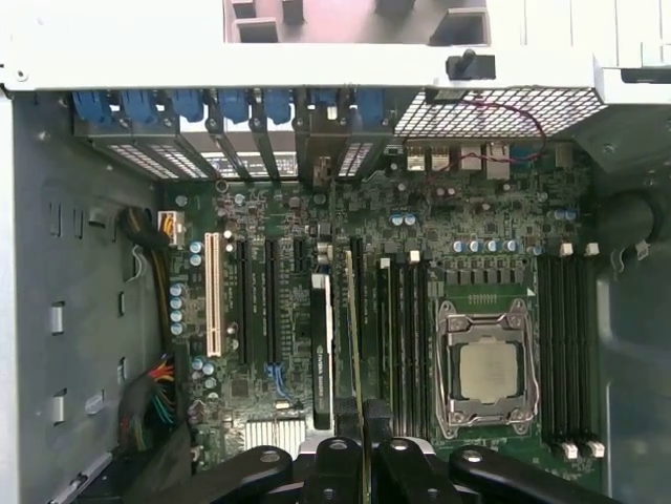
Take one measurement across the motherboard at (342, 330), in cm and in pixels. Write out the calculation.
True span: about 31.0 cm
Endpoints: (173, 341), (587, 316)
Span in the image = sqrt((587 - 173)^2 + (341 - 316)^2) = 415 px
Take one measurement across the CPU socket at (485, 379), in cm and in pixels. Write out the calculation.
True span: about 8.2 cm
Endpoints: (484, 314), (487, 424)
Span in the image = sqrt((487 - 484)^2 + (424 - 314)^2) = 110 px
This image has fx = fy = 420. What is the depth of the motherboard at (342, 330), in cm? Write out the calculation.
Distance from the camera = focal length * true span / span in the image = 420 * 31.0 / 415 = 31.4 cm
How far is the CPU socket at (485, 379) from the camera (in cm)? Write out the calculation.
Distance from the camera = focal length * true span / span in the image = 420 * 8.2 / 110 = 31.3 cm
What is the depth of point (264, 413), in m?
0.301
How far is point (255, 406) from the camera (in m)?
0.301
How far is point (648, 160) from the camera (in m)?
0.238
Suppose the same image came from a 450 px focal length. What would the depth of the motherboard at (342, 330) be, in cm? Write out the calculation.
Distance from the camera = focal length * true span / span in the image = 450 * 31.0 / 415 = 33.6 cm
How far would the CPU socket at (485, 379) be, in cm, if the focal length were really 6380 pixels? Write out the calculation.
Distance from the camera = focal length * true span / span in the image = 6380 * 8.2 / 110 = 475.6 cm
